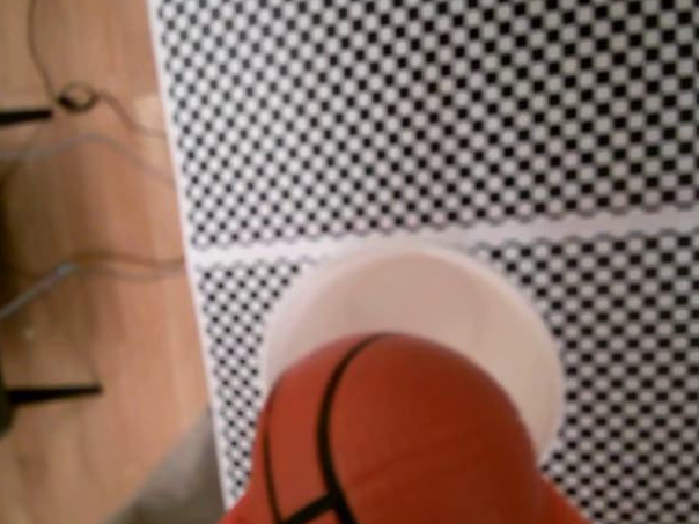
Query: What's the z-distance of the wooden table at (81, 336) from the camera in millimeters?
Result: 1149 mm
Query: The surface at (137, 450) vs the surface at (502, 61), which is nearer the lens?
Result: the surface at (502, 61)
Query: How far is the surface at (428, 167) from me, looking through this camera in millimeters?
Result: 214 mm
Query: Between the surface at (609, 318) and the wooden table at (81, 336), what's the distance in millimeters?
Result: 1319 mm
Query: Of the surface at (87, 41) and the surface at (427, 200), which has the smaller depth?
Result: the surface at (427, 200)
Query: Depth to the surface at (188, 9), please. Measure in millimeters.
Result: 220 mm
